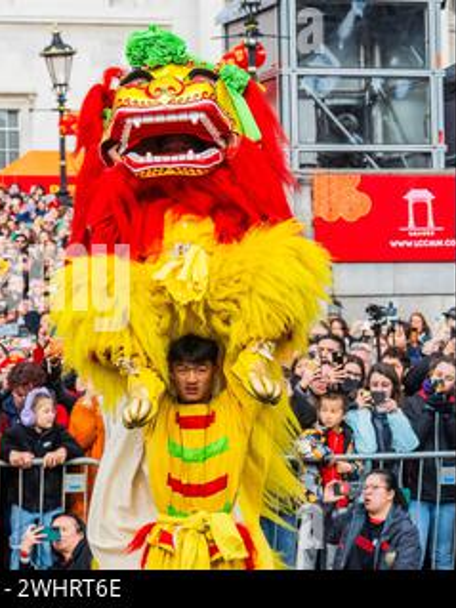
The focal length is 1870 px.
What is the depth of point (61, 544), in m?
9.320
